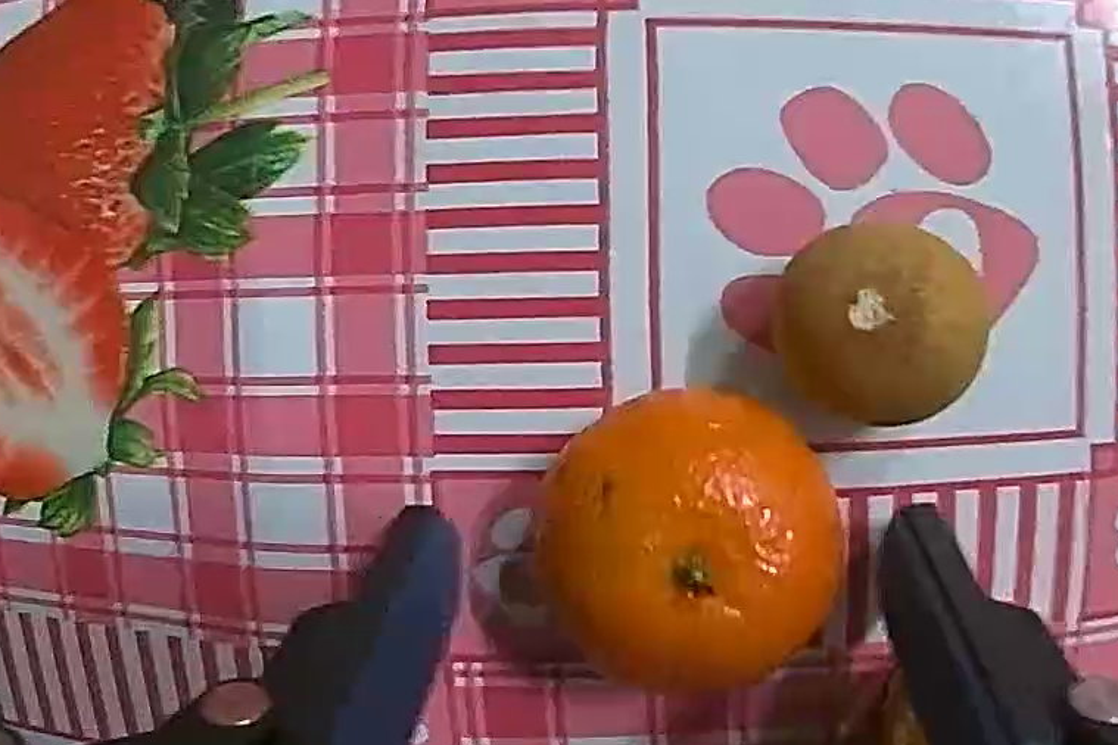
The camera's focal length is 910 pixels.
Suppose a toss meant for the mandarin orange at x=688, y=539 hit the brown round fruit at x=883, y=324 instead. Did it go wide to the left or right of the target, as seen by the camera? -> right
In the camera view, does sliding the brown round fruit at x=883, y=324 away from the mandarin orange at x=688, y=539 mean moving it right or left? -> right
